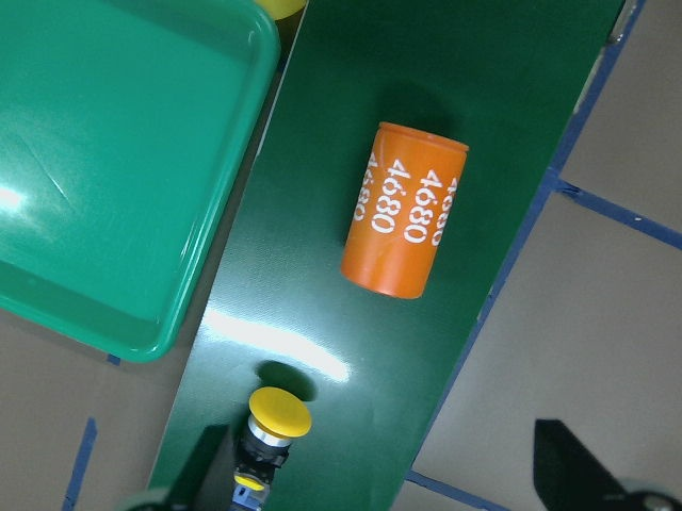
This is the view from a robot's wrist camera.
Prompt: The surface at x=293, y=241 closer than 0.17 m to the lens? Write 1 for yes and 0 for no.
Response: 0

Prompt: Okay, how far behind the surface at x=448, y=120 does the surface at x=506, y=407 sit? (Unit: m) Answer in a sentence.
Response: I'd say 0.109 m.

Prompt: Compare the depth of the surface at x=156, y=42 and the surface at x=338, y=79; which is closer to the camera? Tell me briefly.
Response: The surface at x=338, y=79, it seems.

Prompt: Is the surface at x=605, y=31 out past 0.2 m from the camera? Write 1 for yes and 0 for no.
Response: 1

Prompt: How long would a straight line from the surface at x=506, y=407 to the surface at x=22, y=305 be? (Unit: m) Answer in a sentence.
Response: My estimate is 0.356 m.

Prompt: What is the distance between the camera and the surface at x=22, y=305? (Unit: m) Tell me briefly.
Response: 0.346 m.

